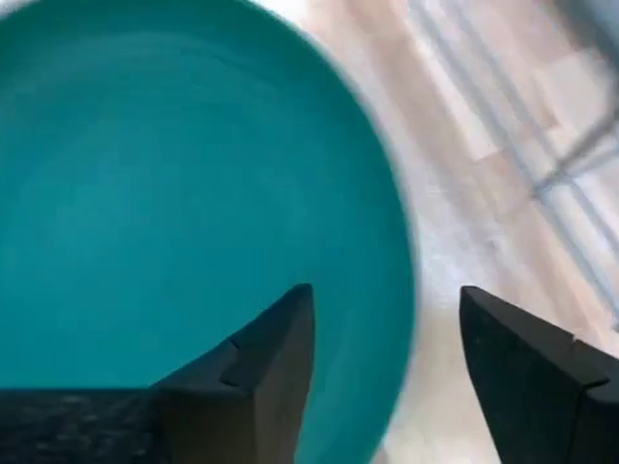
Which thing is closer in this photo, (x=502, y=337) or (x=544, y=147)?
(x=502, y=337)

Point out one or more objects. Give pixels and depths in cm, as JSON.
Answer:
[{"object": "plate", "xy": [154, 221], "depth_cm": 20.7}]

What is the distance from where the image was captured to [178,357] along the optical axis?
198 mm

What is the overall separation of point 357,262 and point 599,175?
0.371ft

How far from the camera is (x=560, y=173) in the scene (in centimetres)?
17.5

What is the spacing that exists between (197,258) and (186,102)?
7.6 cm

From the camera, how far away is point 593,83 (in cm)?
17.7

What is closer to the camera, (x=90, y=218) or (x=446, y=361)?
(x=446, y=361)

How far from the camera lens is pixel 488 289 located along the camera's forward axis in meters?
0.176

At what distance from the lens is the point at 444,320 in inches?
7.02

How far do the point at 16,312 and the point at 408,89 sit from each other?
22.2 cm

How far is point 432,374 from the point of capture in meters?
0.176

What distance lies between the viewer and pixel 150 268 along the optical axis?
0.206 metres

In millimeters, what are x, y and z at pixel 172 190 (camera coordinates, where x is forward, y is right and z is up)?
(207, -65, 20)

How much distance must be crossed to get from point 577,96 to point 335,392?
0.559 ft

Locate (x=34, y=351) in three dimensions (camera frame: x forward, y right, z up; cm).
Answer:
(21.5, -13.4, -5.8)

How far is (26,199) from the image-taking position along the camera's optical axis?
218mm
